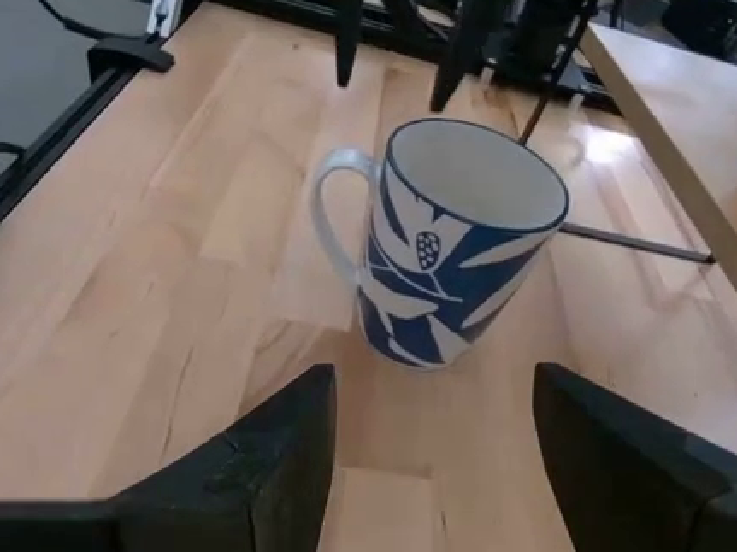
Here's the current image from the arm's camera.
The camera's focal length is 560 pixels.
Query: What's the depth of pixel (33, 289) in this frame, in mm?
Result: 281 mm
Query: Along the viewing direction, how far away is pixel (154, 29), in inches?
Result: 19.9 in
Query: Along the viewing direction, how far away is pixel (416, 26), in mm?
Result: 593 mm
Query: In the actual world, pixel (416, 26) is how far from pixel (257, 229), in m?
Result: 0.357 m
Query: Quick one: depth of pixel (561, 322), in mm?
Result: 357 mm
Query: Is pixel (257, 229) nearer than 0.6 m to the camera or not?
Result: yes
